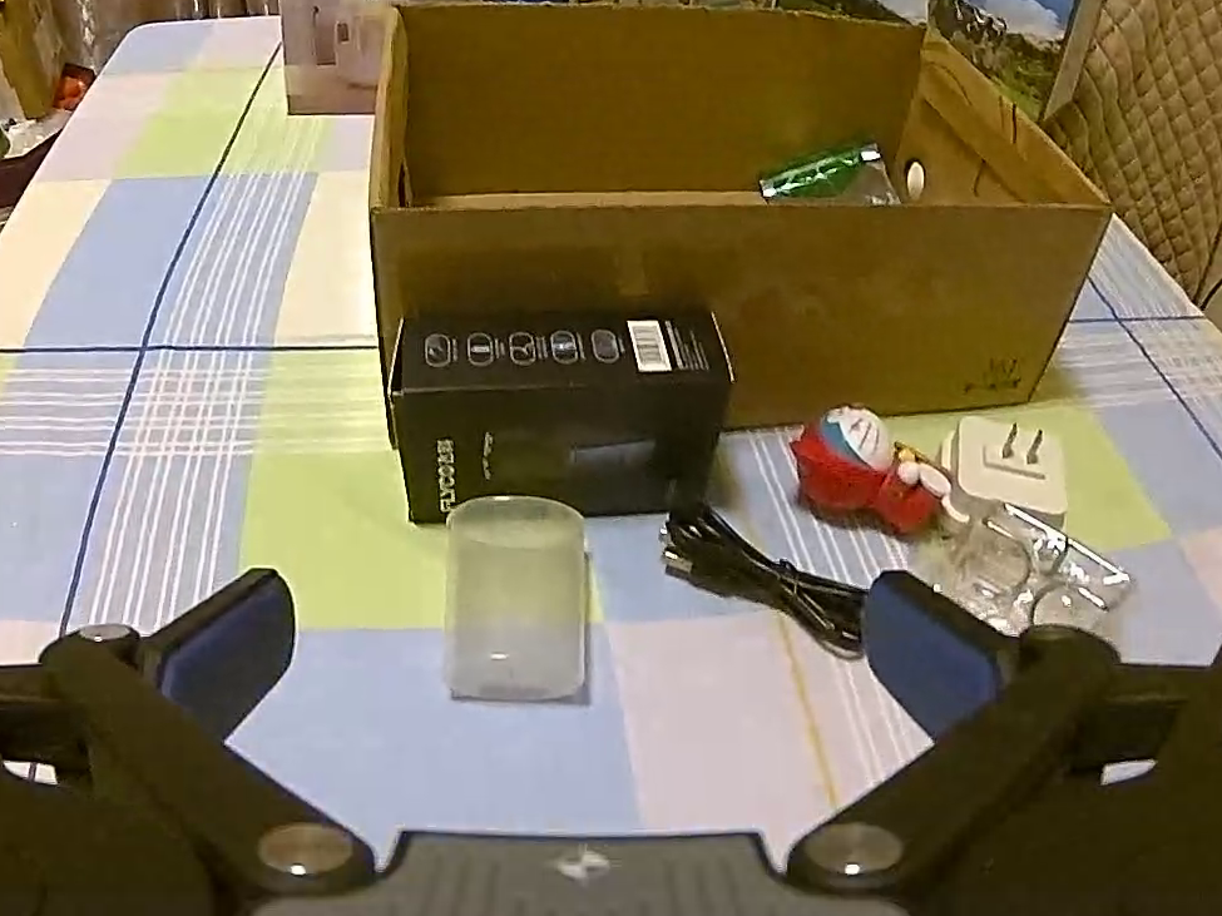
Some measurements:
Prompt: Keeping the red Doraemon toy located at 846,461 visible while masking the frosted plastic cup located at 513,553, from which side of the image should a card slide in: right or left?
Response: Left

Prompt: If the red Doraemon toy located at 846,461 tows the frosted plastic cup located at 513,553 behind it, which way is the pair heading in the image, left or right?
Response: Right

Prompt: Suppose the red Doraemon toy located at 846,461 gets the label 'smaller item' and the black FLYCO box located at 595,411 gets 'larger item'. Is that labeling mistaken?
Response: No

